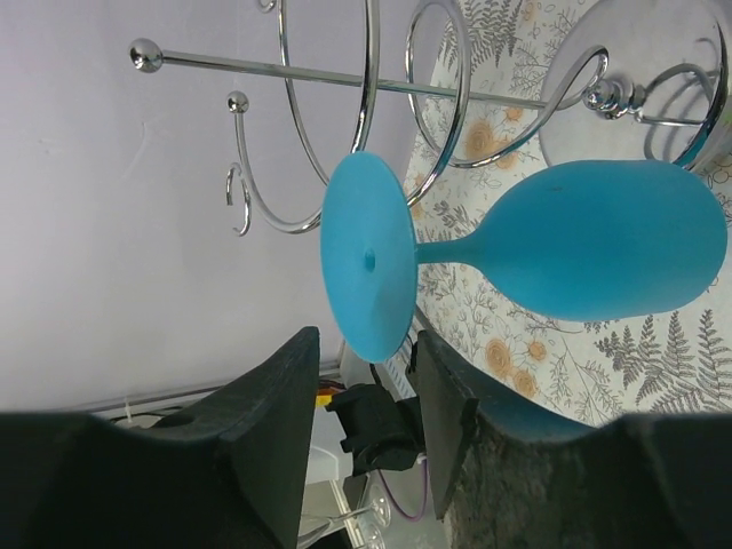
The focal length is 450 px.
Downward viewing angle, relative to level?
25°
